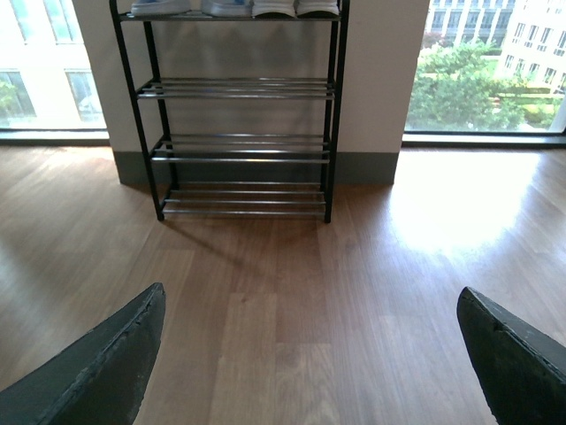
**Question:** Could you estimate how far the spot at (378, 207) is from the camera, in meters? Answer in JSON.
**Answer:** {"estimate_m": 1.113}

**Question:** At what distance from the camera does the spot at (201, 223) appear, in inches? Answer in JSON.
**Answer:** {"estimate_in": 40.5}

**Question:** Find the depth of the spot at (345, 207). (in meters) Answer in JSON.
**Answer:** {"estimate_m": 1.111}

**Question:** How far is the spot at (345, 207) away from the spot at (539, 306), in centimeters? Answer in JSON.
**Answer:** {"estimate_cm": 55.3}

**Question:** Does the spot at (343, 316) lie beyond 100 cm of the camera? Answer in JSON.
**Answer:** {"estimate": false}

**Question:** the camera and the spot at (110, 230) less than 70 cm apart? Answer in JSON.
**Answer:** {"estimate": false}

